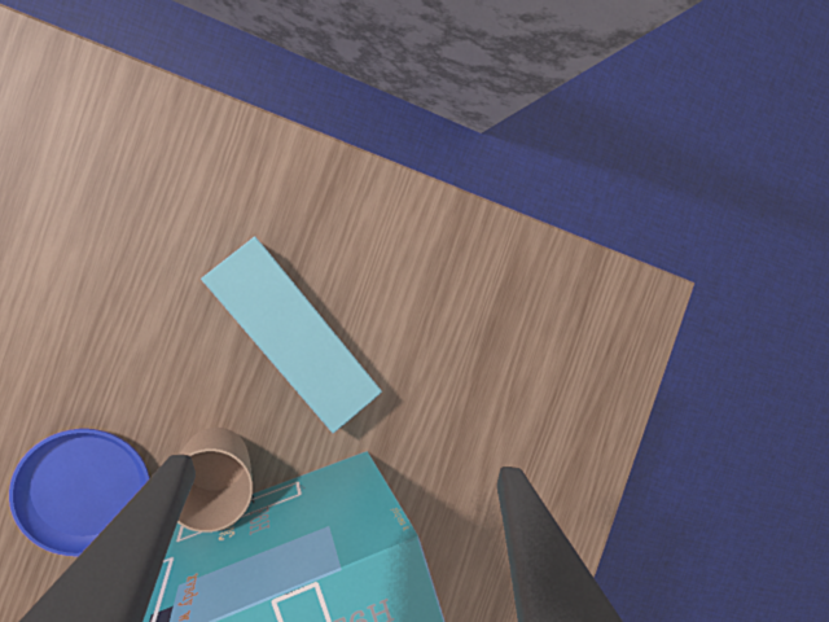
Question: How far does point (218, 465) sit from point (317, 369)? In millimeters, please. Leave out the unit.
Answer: 94

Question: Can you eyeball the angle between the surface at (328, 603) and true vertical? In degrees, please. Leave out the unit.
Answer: 90

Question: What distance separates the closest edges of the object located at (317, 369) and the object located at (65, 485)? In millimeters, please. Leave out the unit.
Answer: 98

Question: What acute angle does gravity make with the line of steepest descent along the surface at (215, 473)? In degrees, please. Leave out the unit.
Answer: 90

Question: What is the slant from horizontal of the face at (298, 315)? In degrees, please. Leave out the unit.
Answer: 0

